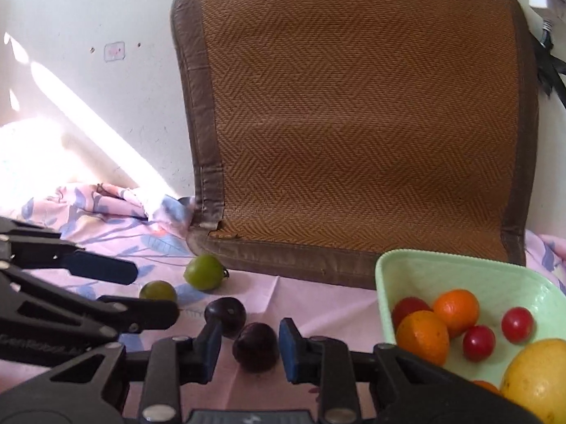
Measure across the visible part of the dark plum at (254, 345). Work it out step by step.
True size ≈ 3.0 cm
Endpoints: (252, 322), (257, 373)
Apparent size = sqrt((257 - 252)^2 + (373 - 322)^2) = 51 px
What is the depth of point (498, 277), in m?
0.184
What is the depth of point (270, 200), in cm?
33.1
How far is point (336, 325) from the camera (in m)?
0.206
